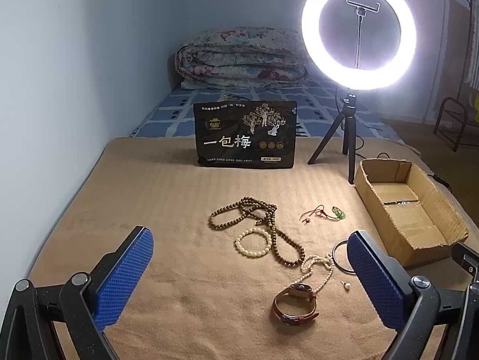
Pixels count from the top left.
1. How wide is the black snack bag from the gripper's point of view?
16.0 cm
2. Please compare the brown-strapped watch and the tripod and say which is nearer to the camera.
the brown-strapped watch
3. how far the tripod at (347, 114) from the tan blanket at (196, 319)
50.0 cm
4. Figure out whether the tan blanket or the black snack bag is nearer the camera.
the tan blanket
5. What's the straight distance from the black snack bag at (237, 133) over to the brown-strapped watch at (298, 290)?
37.1 cm
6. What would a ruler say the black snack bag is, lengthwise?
23.4 cm
